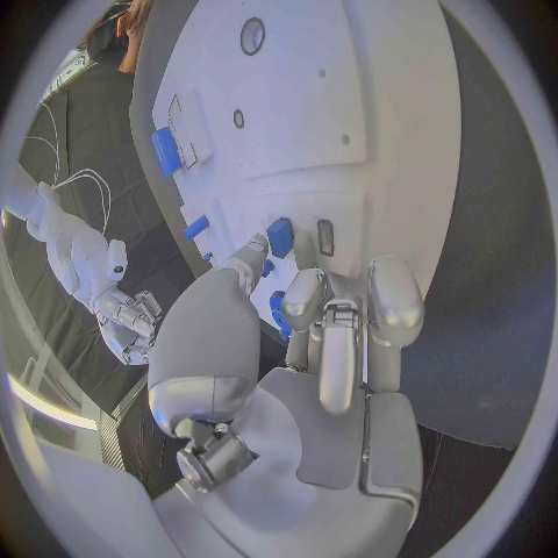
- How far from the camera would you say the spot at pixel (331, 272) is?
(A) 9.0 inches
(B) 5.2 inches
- B
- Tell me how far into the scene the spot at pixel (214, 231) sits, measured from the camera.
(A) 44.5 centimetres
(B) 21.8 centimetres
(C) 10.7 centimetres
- B
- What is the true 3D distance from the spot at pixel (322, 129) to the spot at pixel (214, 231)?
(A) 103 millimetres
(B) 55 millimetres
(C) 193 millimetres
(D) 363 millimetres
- C
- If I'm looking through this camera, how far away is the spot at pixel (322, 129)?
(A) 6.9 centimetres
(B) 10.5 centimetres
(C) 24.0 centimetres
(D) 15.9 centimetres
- A
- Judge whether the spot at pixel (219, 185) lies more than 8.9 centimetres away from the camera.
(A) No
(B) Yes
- B
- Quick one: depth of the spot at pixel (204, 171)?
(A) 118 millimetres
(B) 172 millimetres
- B
